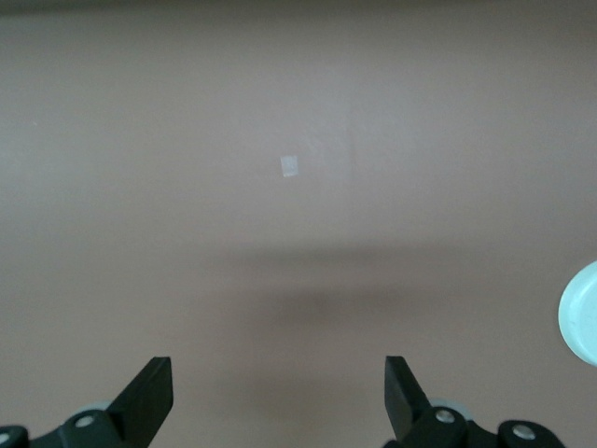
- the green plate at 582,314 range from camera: 53.3 cm.
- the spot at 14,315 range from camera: 63.5 cm.
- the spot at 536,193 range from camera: 53.4 cm.
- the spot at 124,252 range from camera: 60.2 cm.
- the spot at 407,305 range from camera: 57.2 cm.
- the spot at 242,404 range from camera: 61.9 cm.
